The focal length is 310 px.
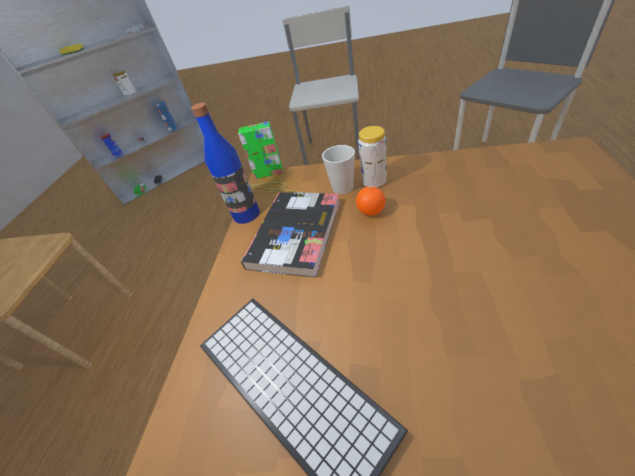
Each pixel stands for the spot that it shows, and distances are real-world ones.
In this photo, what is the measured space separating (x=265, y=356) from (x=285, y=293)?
140 millimetres

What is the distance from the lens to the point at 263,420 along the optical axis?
0.46 metres

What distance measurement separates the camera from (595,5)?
4.474 feet

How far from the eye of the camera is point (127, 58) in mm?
2074

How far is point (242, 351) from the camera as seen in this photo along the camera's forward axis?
545 mm

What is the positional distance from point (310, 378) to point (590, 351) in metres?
0.43

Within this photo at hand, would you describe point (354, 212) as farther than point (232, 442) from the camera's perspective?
Yes

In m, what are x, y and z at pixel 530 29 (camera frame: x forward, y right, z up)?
(1.578, 1.098, 1.074)

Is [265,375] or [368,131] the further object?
[368,131]

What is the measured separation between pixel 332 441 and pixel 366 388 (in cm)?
9.1

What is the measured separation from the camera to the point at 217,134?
0.68 m

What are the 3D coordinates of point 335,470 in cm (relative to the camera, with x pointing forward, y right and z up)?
(40.4, 2.4, -30.6)

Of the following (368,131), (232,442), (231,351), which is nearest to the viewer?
(232,442)

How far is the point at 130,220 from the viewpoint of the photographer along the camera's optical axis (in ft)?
7.08

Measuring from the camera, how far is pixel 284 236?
0.71 metres

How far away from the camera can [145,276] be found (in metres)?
1.74

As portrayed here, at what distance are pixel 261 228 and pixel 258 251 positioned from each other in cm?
7.6

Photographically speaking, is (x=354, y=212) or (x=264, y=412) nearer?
(x=264, y=412)

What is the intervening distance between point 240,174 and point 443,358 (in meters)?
0.57

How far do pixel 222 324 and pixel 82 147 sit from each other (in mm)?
2249

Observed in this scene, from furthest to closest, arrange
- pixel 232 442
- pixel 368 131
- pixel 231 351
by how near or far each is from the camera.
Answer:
1. pixel 368 131
2. pixel 231 351
3. pixel 232 442

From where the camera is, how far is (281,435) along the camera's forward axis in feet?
1.45

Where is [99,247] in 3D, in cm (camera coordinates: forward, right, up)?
(200.6, -142.8, -6.0)
